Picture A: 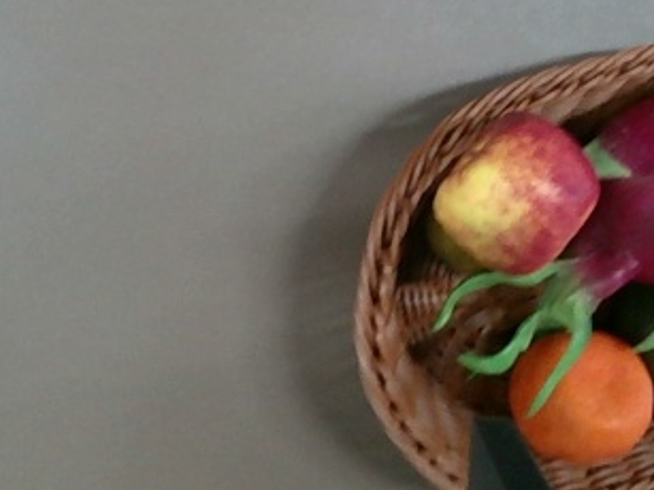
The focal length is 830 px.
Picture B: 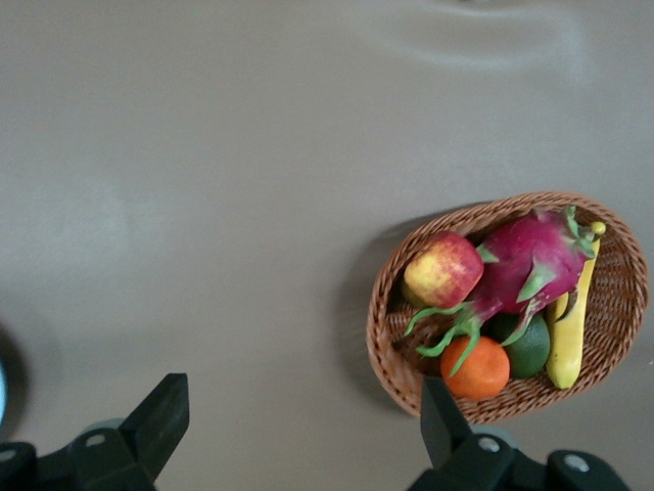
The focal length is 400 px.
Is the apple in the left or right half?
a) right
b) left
a)
